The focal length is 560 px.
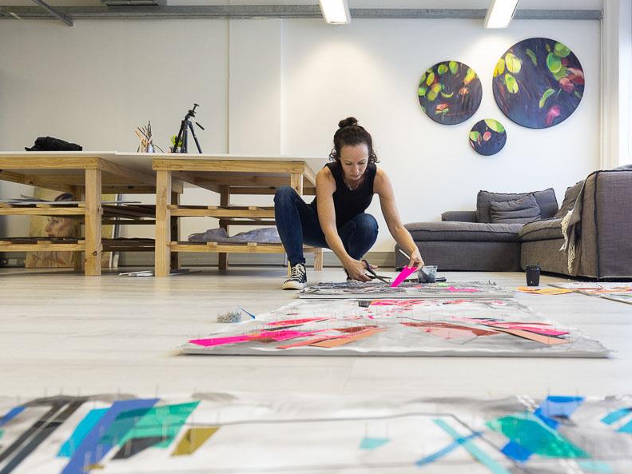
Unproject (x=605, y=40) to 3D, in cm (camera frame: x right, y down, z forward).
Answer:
(289, -196, 541)

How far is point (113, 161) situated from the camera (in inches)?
142

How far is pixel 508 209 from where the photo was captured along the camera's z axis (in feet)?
16.7

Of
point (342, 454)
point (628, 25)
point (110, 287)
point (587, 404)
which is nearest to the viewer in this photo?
point (342, 454)

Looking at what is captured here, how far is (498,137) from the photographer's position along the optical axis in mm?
5550

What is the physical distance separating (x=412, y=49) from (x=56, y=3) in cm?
373

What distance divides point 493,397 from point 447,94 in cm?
542

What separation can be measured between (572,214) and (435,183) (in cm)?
267

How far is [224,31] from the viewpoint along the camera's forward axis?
589 cm

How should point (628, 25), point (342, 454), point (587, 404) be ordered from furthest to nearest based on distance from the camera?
point (628, 25) > point (587, 404) > point (342, 454)

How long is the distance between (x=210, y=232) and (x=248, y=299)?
1.63 metres

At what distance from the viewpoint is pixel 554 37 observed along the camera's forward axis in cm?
553

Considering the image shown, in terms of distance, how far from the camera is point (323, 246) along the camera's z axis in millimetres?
2973

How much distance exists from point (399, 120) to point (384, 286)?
3872mm

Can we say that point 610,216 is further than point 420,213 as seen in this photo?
No

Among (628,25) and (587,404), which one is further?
(628,25)

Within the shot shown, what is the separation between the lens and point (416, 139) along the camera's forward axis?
568 centimetres

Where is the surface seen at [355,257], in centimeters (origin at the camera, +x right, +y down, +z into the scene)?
(21, 11, 293)

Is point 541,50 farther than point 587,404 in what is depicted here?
Yes

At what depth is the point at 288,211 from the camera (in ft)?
8.73

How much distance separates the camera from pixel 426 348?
35.5 inches

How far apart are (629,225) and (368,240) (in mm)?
1339

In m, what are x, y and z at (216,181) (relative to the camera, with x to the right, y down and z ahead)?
(-0.71, -0.39, 4.05)
